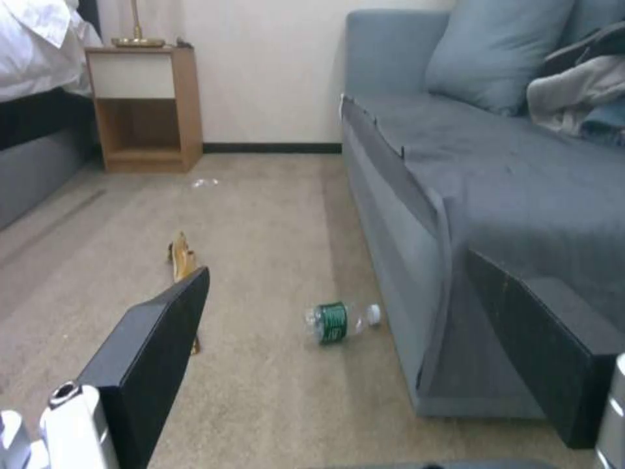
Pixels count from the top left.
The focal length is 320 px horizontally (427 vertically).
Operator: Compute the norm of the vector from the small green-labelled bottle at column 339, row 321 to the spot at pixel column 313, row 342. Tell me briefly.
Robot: approx 2.8 inches
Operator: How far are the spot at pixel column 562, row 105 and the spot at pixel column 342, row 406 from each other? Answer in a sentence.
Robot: That's roughly 31.2 inches.
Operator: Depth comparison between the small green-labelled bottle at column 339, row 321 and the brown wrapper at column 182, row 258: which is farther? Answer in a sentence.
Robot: The brown wrapper is more distant.
